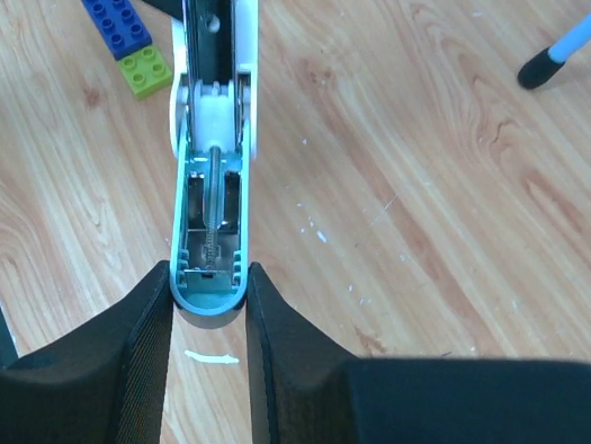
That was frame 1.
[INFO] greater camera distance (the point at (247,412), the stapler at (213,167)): the point at (247,412)
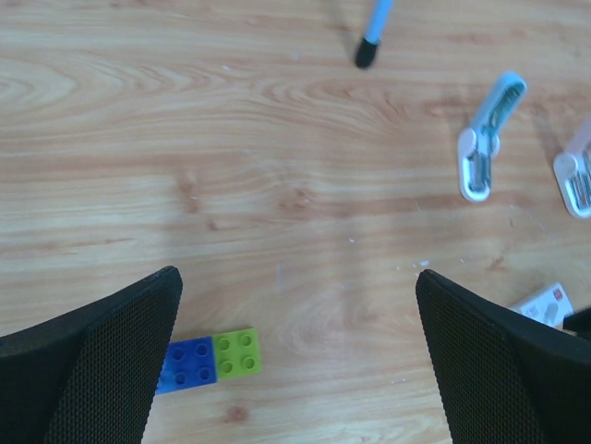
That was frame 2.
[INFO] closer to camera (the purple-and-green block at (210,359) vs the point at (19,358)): the point at (19,358)
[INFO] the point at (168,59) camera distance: 0.335 m
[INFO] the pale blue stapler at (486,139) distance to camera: 0.367 m
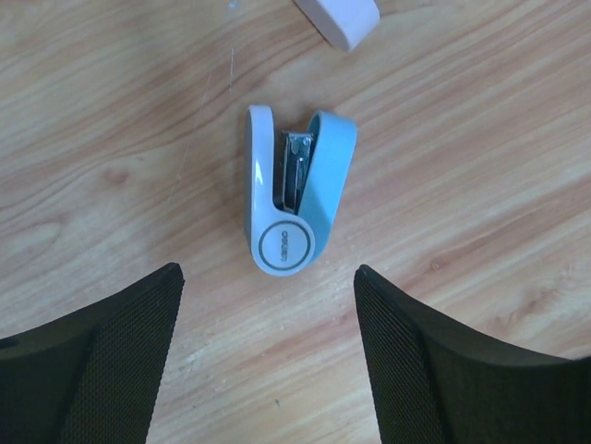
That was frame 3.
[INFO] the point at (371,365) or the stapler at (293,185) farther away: the stapler at (293,185)
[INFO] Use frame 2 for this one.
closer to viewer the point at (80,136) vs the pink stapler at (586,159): the point at (80,136)
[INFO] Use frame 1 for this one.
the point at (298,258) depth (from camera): 0.326 m
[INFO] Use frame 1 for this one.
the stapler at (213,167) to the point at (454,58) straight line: 0.293 m
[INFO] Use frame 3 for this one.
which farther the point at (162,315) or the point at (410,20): the point at (410,20)
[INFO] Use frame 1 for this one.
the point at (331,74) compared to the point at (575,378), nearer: the point at (575,378)
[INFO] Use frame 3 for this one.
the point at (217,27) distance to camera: 0.155 m
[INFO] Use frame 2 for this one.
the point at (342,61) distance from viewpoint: 0.375 m
